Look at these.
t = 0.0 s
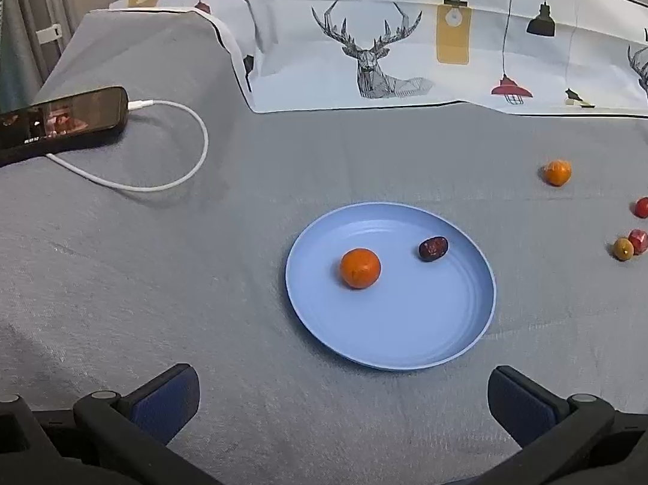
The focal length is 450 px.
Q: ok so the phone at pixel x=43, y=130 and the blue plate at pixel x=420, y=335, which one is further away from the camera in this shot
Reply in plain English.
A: Of the phone at pixel x=43, y=130 and the blue plate at pixel x=420, y=335, the one sitting further away is the blue plate.
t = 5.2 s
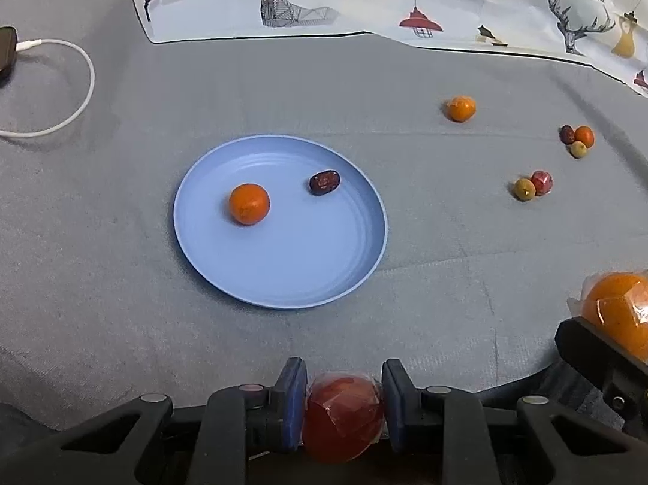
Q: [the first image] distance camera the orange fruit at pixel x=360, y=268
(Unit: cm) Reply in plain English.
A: From the lens, the orange fruit at pixel x=360, y=268 is about 41.1 centimetres away.
